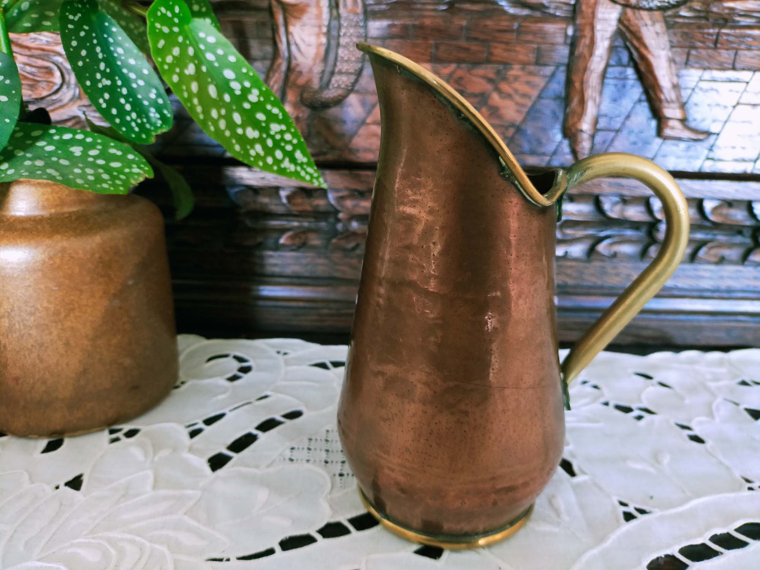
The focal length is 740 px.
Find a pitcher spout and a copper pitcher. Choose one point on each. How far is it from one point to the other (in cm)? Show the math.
Pitcher spout: at (464, 113), depth ~ 30.6 cm
Copper pitcher: at (466, 317), depth ~ 32.6 cm
Gap across the image ~ 8.5 cm
Depth gap = 32.6 - 30.6 = 2.0 cm
Straight-line distance = sqrt(gap across the image**2 + depth gap**2) = sqrt(8.5**2 + 2.0**2) = 8.7 cm
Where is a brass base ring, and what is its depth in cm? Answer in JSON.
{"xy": [444, 537], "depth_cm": 36.6}
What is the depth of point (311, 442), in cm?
45.7
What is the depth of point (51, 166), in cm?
39.7
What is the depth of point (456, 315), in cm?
32.6
